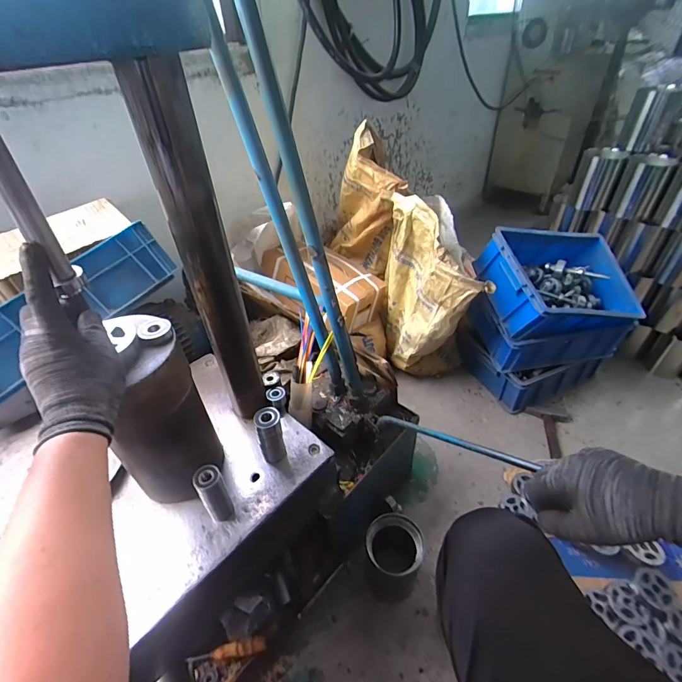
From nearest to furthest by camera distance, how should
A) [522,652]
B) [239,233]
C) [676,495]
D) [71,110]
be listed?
[676,495] < [522,652] < [71,110] < [239,233]

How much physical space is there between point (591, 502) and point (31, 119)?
1151 millimetres

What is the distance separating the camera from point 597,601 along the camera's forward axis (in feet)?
2.717

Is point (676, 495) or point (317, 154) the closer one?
point (676, 495)

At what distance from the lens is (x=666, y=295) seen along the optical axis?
1.275 m

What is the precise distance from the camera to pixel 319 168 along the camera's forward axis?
1407 millimetres

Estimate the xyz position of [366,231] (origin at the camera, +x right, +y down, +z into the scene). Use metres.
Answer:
(0.085, -0.363, 1.250)

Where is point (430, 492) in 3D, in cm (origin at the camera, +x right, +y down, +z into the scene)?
(25.0, 42.1, 104.6)

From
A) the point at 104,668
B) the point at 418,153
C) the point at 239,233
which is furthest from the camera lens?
the point at 418,153

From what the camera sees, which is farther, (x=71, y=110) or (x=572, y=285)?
(x=572, y=285)

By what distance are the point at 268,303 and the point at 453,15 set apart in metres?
1.478

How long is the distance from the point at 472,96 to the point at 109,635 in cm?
235.2

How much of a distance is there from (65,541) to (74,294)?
25.1 cm

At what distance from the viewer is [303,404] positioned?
30.30 inches

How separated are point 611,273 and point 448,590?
3.524ft

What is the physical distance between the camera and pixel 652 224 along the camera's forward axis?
117.5cm

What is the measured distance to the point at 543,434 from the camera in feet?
3.866

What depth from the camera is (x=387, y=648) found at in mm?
798

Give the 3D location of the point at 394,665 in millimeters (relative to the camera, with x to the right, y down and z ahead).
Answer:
(110, 672, 778)

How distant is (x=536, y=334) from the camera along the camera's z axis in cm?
105.6

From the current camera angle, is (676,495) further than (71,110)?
No

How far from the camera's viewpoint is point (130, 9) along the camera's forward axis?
0.294 m

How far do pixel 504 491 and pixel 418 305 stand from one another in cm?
56.9
